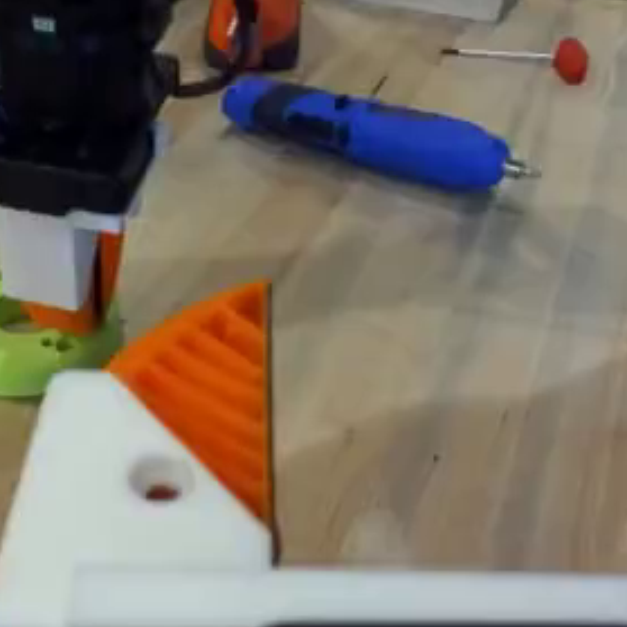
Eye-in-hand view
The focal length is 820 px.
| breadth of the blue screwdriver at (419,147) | 4.3 cm |
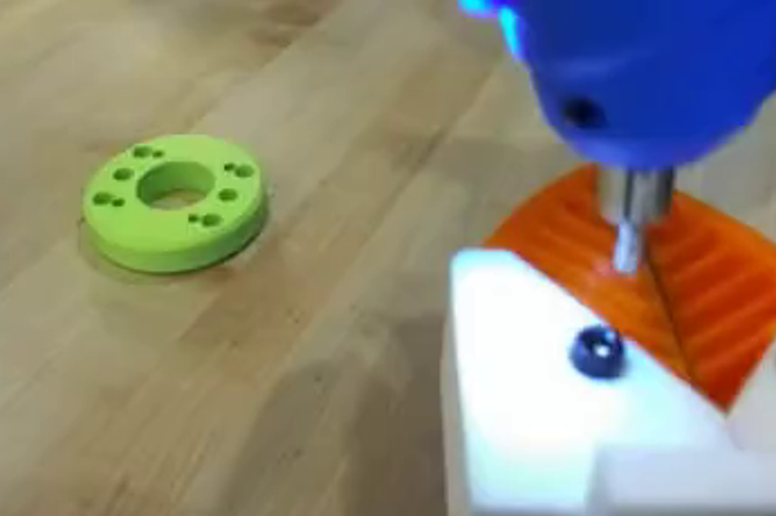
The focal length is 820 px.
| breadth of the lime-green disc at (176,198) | 8.4 cm |
